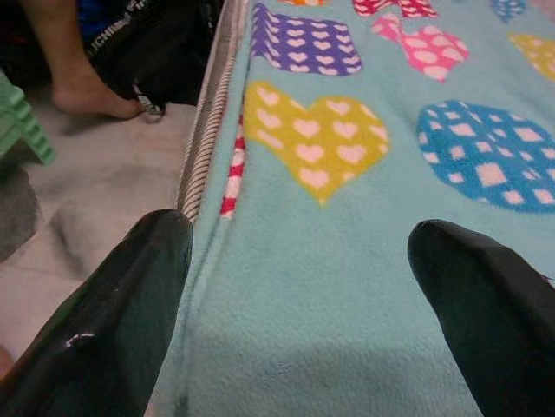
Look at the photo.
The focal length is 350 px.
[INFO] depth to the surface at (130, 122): 93 cm
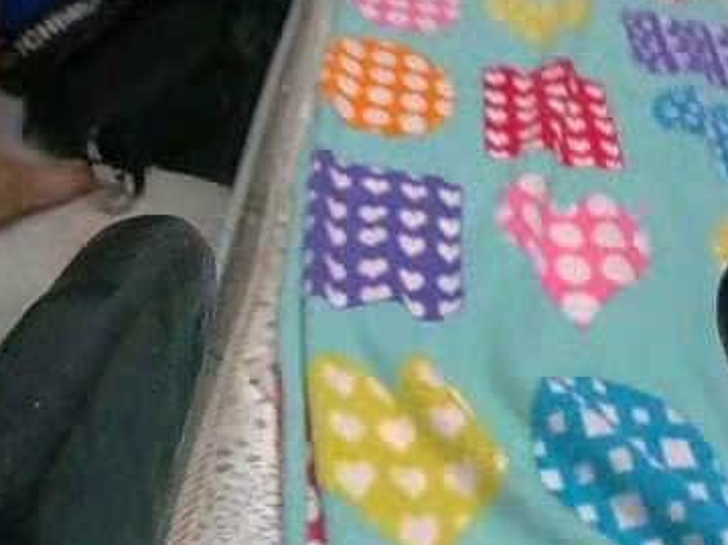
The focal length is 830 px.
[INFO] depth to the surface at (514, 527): 43 cm
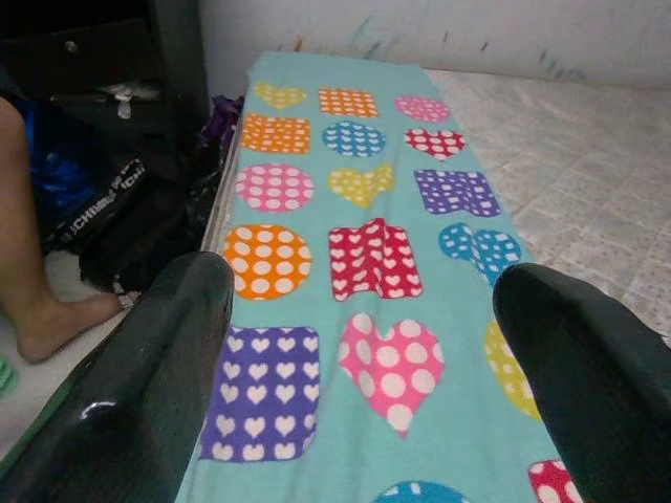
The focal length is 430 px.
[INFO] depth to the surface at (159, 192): 98 cm
